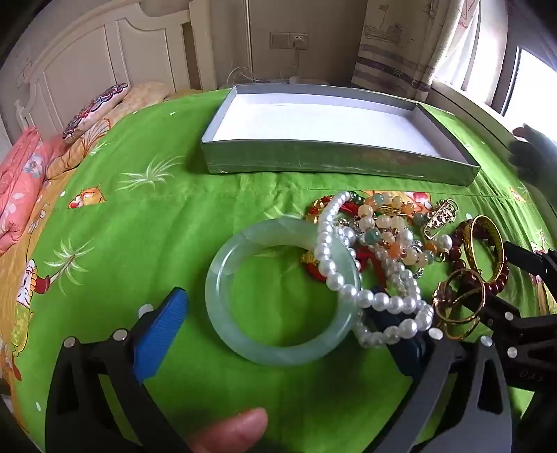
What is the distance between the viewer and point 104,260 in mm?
125

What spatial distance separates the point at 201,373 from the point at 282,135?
21.7cm

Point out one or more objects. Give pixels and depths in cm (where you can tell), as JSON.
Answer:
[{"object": "pale green jade bangle", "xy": [279, 352]}, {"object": "pearl strand", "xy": [349, 291]}, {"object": "shallow grey box", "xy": [313, 160], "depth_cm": 16.4}]

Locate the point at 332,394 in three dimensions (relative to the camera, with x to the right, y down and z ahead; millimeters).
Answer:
(28, 83, 82)

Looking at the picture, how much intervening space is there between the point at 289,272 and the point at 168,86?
42.56 inches

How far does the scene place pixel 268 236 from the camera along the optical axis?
116 mm

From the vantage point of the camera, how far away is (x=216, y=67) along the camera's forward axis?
759 millimetres

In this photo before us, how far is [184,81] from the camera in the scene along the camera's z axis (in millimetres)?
765

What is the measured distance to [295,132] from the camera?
0.698 ft

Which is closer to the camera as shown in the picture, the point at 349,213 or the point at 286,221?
the point at 286,221

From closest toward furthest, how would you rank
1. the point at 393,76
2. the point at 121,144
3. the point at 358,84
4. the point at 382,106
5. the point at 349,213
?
the point at 349,213
the point at 121,144
the point at 382,106
the point at 393,76
the point at 358,84

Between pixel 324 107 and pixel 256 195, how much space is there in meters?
0.197

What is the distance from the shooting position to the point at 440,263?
0.403 feet

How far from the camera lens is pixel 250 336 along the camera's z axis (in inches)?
4.01

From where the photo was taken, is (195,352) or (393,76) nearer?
(195,352)

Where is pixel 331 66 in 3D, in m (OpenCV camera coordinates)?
(0.264, -0.795, 0.805)

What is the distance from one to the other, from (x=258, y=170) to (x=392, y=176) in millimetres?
122

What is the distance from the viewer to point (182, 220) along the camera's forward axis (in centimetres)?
14.6
